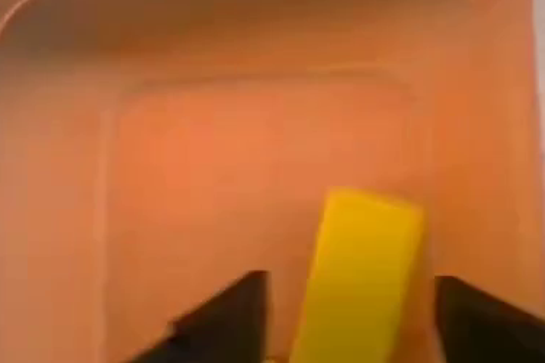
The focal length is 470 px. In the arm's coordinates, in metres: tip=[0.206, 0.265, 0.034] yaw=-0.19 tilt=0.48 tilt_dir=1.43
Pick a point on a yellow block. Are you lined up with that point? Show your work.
Yellow block: at (349, 323)
Spot straight below the gripper: (351, 299)
Gap right in the image ≈ -0.001 m
Gap up in the image ≈ -0.005 m
Image right, in the arm's axes = (cos(yaw), sin(yaw)) = (cos(-0.19), sin(-0.19)) = (0.982, -0.189)
Image up, in the arm's axes = (-sin(yaw), cos(yaw)) = (0.189, 0.982)
Move = gap right * image right + gap up * image up = -0.001 * (0.982, -0.189) + (-0.005) * (0.189, 0.982) = (-0.002, -0.005) m
Target = tip + move = (0.206, 0.265) + (-0.002, -0.005) = (0.204, 0.260) m
Distance to move = sqrt((-0.002)^2 + (-0.005)^2) = 0.005 m
Lined up (within 0.02 m)? 0.005 < 0.02, so yes
